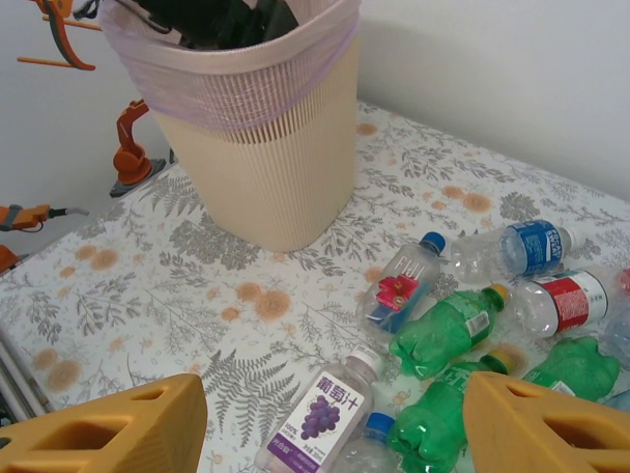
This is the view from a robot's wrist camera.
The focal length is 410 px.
Pointing the fingers straight at the grape-label bottle at <301, 450> calls for a shift of 30 millimeters left and 266 millimeters down.
Depth-wise, along the approach, the blue-labelled bottle at <410, 274> lies in front of the fingers by 344 millimeters.
The side offset from the fingertips to the blue-labelled bottle at <410, 274> works out to 90 millimeters right.
